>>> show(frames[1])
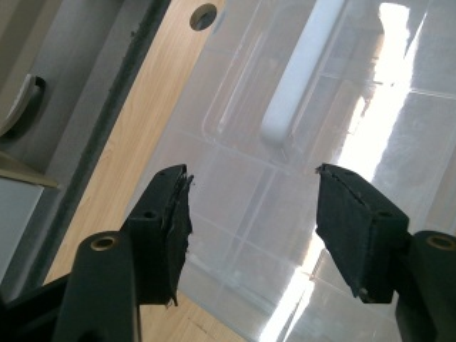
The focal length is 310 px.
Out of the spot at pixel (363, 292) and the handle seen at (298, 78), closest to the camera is the spot at pixel (363, 292).
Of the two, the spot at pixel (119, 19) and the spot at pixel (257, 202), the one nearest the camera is the spot at pixel (257, 202).
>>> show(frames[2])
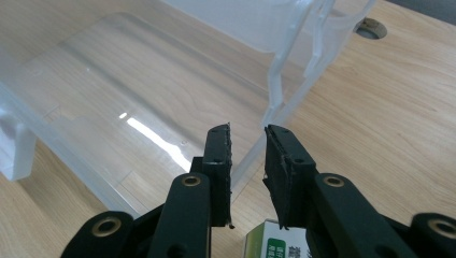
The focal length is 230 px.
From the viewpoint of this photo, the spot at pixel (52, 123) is 247mm away.
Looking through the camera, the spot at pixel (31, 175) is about 216mm away.
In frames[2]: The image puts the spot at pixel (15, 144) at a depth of 149mm.
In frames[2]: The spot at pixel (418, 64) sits 301mm from the camera.
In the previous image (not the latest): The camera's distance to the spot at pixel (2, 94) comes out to 1182mm.
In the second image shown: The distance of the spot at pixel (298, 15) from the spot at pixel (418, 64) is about 302mm.
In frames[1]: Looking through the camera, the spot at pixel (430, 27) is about 271mm away.
